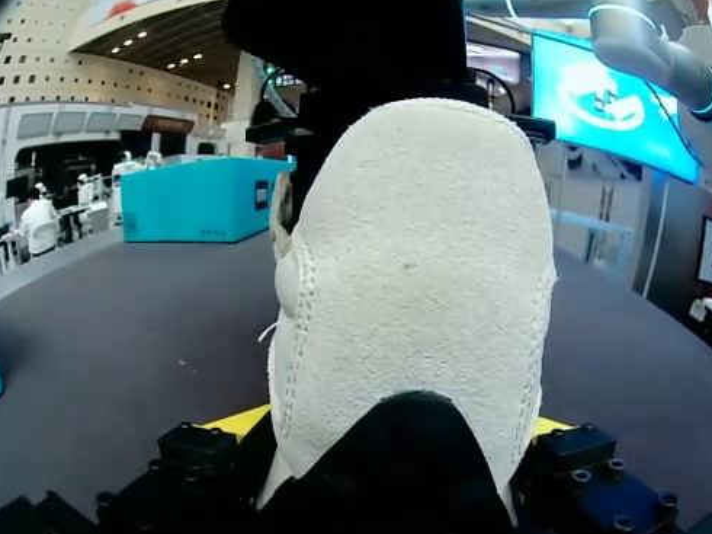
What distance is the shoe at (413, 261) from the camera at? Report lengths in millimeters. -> It's about 63 millimeters away.
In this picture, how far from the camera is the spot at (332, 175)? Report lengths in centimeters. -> Roughly 6.9 centimeters from the viewpoint.
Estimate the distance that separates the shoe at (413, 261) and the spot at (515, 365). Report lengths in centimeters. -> I get 3.3 centimeters.
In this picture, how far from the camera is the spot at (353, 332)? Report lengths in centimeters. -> Roughly 6.4 centimeters from the viewpoint.
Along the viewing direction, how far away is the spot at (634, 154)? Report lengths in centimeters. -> That's 97.4 centimeters.
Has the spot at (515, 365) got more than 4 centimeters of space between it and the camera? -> Yes
